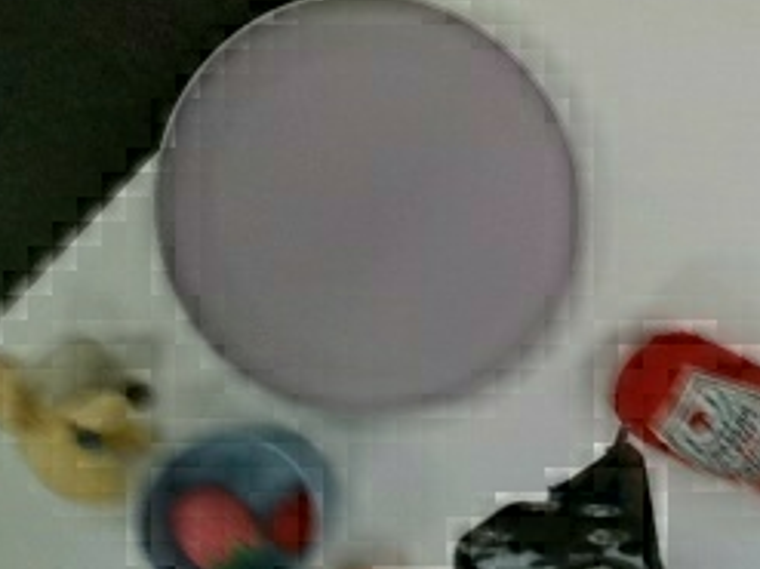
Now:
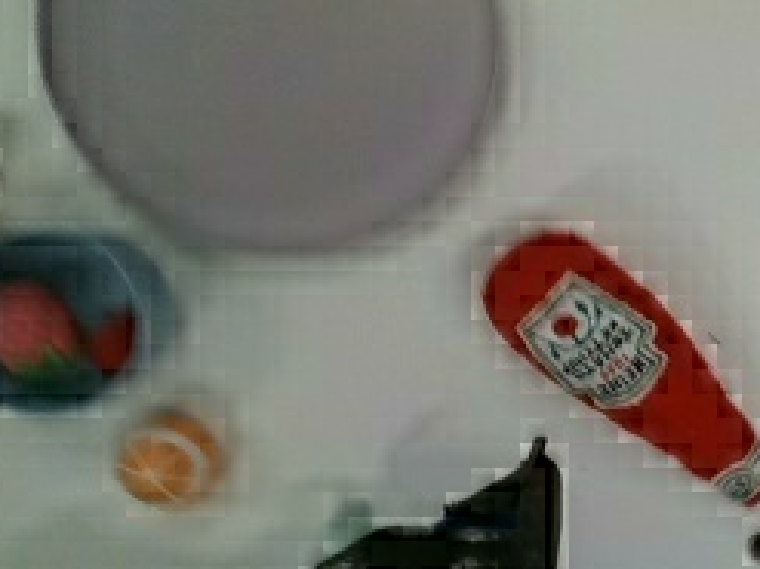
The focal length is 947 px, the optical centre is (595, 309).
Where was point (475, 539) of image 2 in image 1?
on the gripper
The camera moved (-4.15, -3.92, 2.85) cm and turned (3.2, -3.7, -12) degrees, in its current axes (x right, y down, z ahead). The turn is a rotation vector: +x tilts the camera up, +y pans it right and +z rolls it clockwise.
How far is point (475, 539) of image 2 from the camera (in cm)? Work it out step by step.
Same point in image 1: it moves with the camera, so can't triangulate
Depth by eye ≈ 12.5 cm
